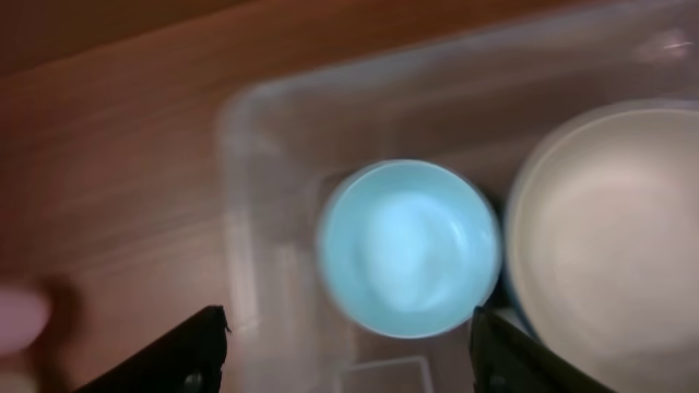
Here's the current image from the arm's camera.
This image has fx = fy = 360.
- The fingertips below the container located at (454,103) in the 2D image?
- Yes.
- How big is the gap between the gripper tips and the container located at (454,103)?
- I estimate 210 mm.
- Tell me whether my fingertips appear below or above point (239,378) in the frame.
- In the frame, the fingertips are above point (239,378).
